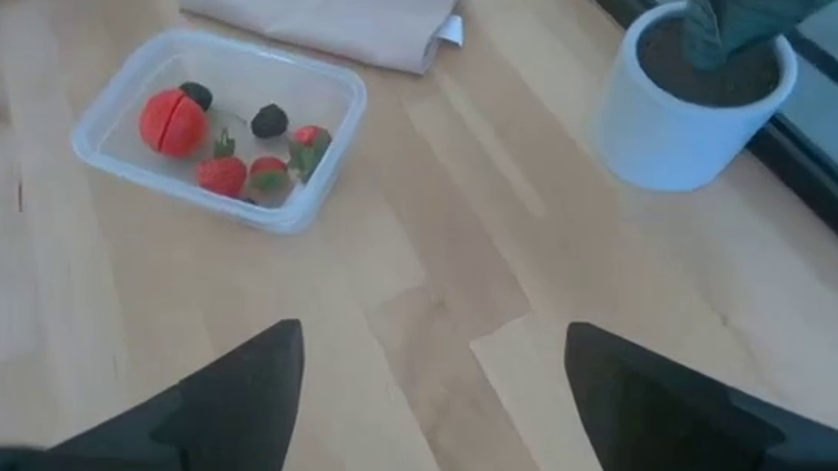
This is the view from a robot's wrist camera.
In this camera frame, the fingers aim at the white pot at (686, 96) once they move up.
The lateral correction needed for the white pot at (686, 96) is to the right.
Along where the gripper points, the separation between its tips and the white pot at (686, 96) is 0.214 meters.
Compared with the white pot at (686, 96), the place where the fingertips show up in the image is lower.
